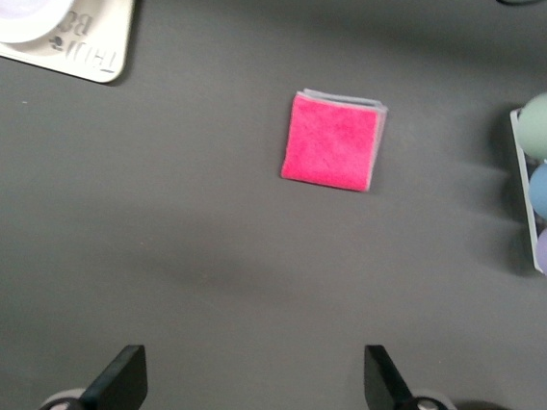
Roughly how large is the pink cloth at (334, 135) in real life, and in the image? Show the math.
Physical span ≈ 11.9 cm
Edge pixels: (326, 185), (341, 96)
Apparent span = sqrt((341 - 326)^2 + (185 - 96)^2) = 90 px
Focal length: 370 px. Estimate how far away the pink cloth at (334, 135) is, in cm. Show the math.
Distance from the camera = focal length * physical span / apparent span = 370 * 11.9 / 90 = 48.9 cm
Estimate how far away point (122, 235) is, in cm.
58.5
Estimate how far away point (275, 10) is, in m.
0.49
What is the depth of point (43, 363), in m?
0.65
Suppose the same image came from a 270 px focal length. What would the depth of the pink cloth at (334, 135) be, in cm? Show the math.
Distance from the camera = focal length * physical span / apparent span = 270 * 11.9 / 90 = 35.7 cm
